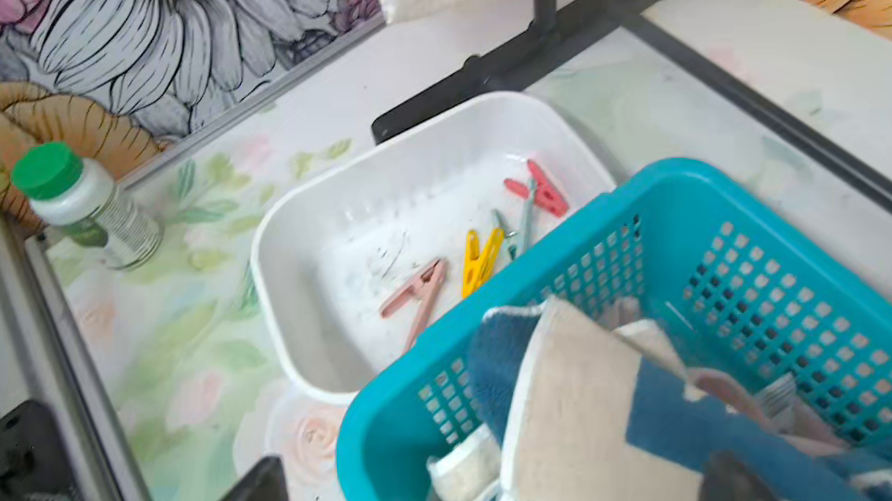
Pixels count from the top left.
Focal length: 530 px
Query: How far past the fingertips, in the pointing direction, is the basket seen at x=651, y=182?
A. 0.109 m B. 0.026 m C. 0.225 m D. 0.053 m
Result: C.
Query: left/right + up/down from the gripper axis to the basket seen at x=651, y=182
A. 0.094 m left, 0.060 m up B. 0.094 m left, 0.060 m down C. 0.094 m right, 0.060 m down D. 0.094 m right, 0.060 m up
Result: C.
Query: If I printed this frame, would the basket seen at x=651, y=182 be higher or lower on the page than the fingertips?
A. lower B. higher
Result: B.
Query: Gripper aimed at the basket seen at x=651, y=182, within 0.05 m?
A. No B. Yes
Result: A.
